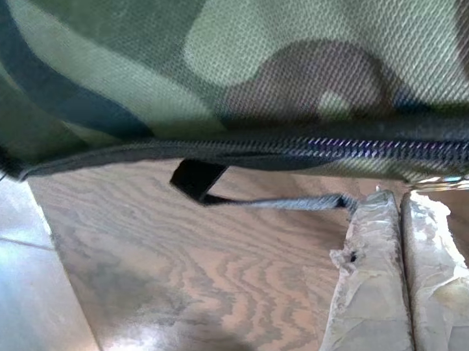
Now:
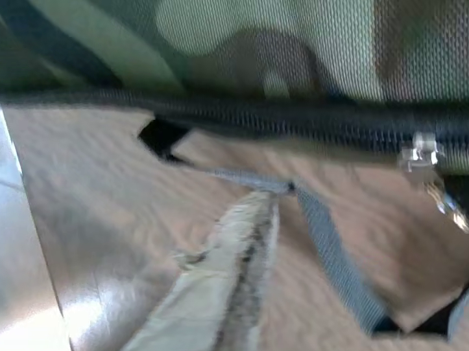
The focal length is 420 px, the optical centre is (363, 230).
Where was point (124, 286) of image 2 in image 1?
[166, 331]
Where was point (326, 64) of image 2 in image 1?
[396, 70]
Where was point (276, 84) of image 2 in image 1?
[332, 103]
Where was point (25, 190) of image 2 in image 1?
[56, 249]
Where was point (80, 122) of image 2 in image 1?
[100, 174]
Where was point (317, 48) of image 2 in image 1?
[383, 54]
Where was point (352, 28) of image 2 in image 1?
[427, 21]
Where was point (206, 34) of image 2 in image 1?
[243, 60]
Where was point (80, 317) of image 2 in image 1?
out of view
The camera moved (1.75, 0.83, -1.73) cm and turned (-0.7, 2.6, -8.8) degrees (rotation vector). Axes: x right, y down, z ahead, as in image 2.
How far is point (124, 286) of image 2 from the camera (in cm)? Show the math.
Same point in image 1: (166, 331)
Lens distortion: small
Corrected for the turn = (166, 331) rotated by (0.7, -2.6, 8.8) degrees = (130, 294)
Parallax in y = 294 − 286 = 8 px, too small to triangulate
Estimated depth ≈ 52.5 cm
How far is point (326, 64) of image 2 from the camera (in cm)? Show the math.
Same point in image 1: (396, 70)
Lens distortion: small
Corrected for the turn = (396, 70) rotated by (0.7, -2.6, 8.8) degrees = (402, 70)
Parallax in x = 402 − 326 = 76 px
Pixels from centre = 402 − 363 = 39 px
Depth = (focal length × move right − pixels from centre × move ahead) / parallax = (420 × 1.75 − 39 × (-1.73)) / 76 = (735 − (-67.47)) / 76 = 802.47 / 76 = 10.6 cm
